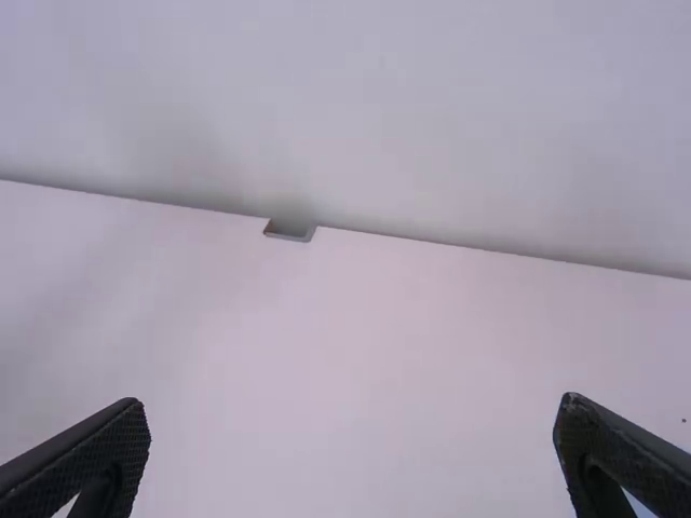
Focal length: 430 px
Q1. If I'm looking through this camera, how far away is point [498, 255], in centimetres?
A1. Roughly 48.4 centimetres

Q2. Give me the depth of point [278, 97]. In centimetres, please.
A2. Roughly 44.7 centimetres

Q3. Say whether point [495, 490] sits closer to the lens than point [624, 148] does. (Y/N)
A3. Y

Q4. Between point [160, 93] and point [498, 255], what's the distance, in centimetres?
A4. Roughly 43.1 centimetres

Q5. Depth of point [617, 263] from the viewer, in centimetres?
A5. Roughly 47.9 centimetres

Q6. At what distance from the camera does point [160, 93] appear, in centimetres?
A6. Roughly 48.5 centimetres

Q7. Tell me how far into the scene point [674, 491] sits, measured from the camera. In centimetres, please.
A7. Roughly 6.1 centimetres

